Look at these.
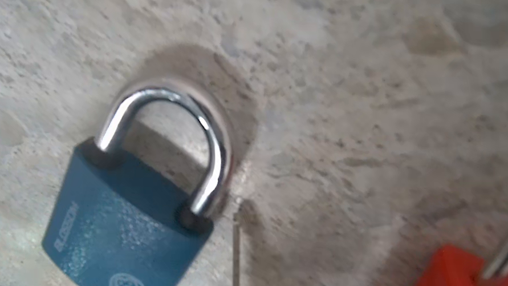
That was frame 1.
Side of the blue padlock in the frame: left.
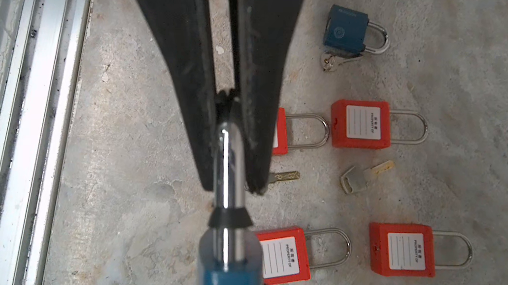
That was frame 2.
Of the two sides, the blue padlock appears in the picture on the right.
